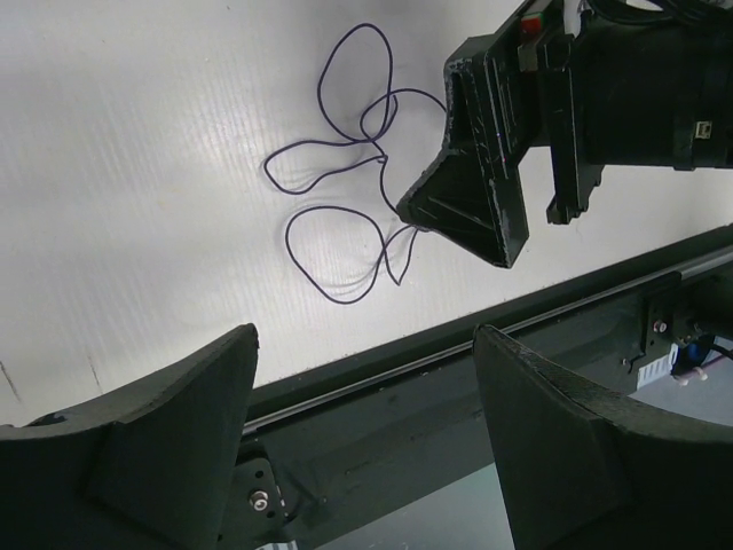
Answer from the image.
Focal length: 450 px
Which has the lower depth value, point <400, 143> or point <41, 335>? Reply in plain English.
Point <41, 335>, by the look of it.
Tell me which of point <533, 108> and point <652, 392> sits nearer to the lens. Reply in plain English.
Point <533, 108>, it seems.
From the camera, how far is point <411, 516>? Report lengths in inches. Reply in plain English.
The depth is 16.3 inches.
What depth would a depth sensor at the camera report for point <81, 125>? Report lengths in inches. Reply in plain English.
I'd estimate 9.2 inches.
depth from camera for point <307, 209>
Report lengths in inches. Reply in plain English.
Approximately 11.7 inches.
